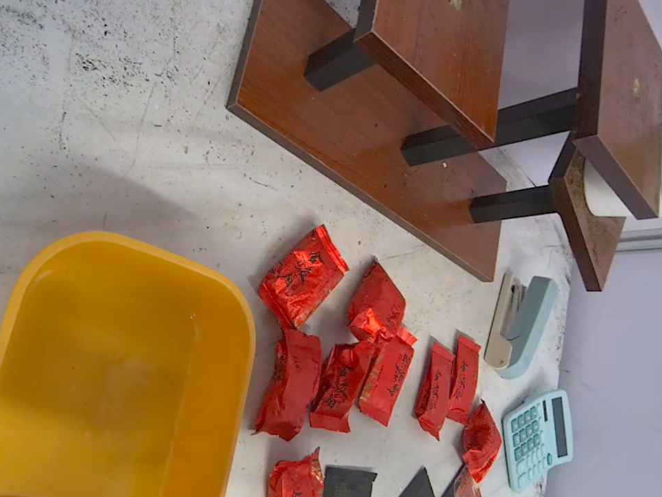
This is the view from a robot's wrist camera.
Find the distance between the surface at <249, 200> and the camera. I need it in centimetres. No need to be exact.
I'd estimate 43 cm.
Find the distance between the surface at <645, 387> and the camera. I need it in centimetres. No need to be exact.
I'd estimate 84 cm.
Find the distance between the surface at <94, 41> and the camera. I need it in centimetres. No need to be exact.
I'd estimate 33 cm.
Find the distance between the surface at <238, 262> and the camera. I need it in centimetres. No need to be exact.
I'd estimate 41 cm.
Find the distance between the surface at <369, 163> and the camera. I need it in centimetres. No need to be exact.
I'd estimate 53 cm.
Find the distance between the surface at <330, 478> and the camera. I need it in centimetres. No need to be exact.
I'd estimate 47 cm.
